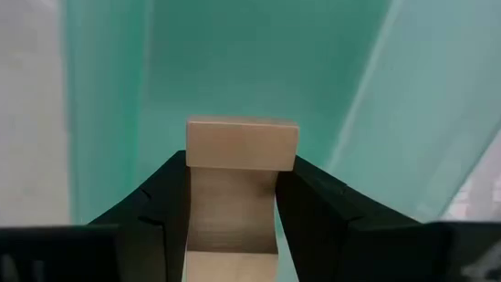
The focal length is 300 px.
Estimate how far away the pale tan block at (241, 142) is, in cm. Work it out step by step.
Actual size ≈ 3.1 cm
Opposite edges: (186, 140), (297, 145)
Size in pixels = √((297 - 186)² + (145 - 140)²) = 111 px
Distance = focal length × actual size / size in pixels = 300 × 3.1 / 111 = 8.4 cm
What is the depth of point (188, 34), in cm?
14.6
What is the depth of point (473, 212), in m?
0.182
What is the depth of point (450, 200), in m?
0.179
